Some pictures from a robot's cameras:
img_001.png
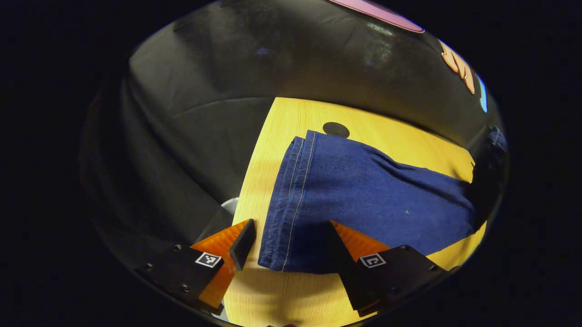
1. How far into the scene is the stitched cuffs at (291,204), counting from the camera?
Approx. 14.6 centimeters
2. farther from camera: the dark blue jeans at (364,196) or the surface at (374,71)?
The surface at (374,71)
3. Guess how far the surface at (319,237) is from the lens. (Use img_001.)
Approx. 12.3 centimeters
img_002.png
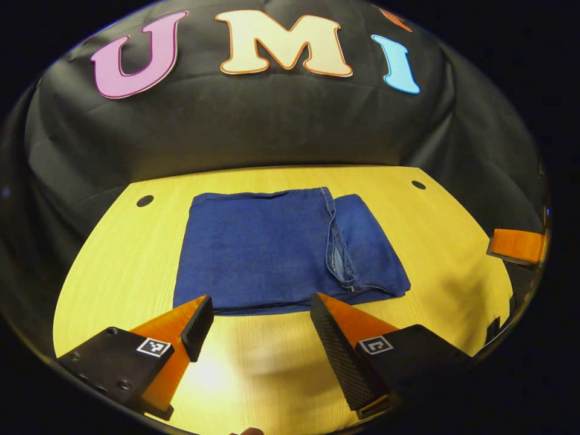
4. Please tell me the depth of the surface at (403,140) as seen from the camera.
Approx. 52.0 centimeters
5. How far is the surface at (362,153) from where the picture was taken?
Approx. 54.1 centimeters
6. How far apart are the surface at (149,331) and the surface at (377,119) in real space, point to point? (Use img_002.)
Approx. 65.1 centimeters
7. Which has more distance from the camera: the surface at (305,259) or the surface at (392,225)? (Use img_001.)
The surface at (392,225)
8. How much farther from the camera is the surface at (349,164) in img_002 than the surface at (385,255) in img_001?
51.3 centimeters
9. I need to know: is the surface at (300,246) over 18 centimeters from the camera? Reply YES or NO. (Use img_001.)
NO
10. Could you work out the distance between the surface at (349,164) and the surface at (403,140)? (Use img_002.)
Approx. 23.1 centimeters
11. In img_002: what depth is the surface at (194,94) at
Approx. 32.9 centimeters
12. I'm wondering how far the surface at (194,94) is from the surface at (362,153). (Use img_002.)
Approx. 50.5 centimeters
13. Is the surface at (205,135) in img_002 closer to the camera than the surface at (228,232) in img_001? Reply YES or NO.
NO
